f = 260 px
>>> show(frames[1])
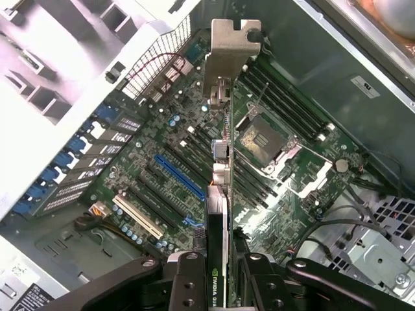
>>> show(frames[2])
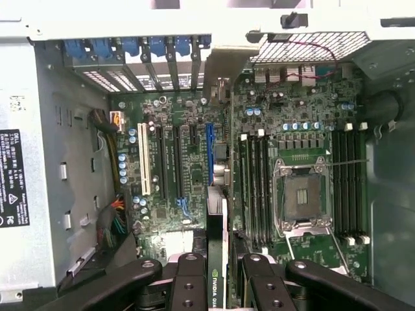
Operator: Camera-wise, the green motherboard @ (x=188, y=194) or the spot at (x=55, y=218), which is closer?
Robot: spot at (x=55, y=218)
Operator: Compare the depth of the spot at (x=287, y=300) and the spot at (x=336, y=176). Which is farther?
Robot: spot at (x=336, y=176)
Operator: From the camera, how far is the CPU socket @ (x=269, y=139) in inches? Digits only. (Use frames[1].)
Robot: 14.5
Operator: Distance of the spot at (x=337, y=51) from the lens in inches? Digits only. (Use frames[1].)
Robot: 9.4
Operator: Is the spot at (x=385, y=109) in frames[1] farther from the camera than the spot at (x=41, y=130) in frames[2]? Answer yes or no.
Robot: yes
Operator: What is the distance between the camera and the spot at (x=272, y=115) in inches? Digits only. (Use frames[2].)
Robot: 12.8
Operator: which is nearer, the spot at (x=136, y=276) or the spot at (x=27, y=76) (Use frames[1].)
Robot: spot at (x=136, y=276)
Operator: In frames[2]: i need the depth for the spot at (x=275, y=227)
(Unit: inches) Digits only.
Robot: 13.0
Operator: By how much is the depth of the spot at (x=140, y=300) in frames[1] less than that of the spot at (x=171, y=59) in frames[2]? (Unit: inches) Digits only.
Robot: 4.5
